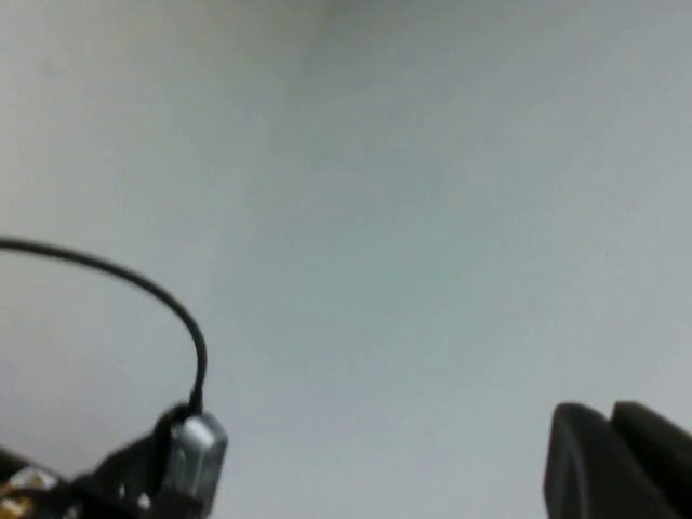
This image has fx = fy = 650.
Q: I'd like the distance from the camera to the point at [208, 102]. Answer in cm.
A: 85.6
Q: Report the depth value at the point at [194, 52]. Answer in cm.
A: 83.7
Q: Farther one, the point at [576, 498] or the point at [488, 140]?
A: point at [488, 140]
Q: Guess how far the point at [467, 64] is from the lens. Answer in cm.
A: 75.0
